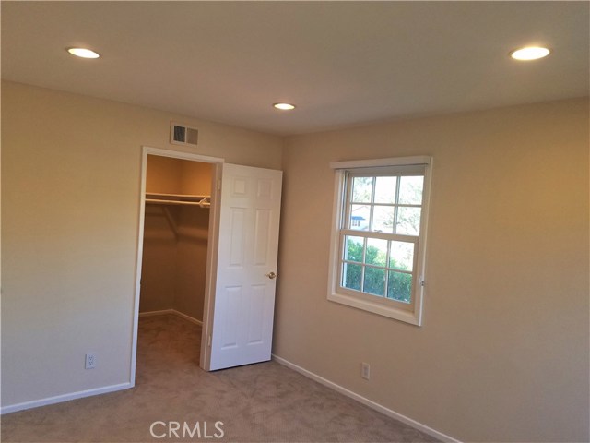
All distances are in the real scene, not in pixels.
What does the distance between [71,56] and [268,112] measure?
4.74 feet

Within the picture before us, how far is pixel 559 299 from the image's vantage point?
2471 mm

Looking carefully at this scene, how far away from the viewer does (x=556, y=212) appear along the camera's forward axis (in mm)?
2500

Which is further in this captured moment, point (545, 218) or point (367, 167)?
point (367, 167)

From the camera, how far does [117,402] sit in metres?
3.22

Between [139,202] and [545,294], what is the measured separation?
3003 mm

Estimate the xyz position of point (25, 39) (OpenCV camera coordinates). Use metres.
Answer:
(-1.33, -0.90, 2.07)

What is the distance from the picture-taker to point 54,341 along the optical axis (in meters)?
3.12

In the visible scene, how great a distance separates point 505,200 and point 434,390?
1.44 meters

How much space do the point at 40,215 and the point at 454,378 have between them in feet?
10.4

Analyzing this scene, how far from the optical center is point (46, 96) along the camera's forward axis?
3002 millimetres

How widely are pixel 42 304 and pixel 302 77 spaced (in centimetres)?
246

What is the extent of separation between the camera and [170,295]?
5.89 meters

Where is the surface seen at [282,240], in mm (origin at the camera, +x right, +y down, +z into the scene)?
(-130, 197, 4367)

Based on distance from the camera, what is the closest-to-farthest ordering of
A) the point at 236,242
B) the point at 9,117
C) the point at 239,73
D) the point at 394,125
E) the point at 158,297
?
the point at 239,73, the point at 9,117, the point at 394,125, the point at 236,242, the point at 158,297

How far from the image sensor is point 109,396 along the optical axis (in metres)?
3.32

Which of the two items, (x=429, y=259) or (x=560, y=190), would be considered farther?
(x=429, y=259)

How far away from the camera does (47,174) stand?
3031 mm

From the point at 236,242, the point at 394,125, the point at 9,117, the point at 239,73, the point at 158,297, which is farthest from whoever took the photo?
the point at 158,297

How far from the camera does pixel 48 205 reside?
9.99ft

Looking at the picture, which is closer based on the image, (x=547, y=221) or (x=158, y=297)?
(x=547, y=221)

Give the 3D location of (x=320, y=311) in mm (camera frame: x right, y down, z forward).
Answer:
(237, 841, 3920)

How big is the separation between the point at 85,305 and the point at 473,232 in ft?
9.61
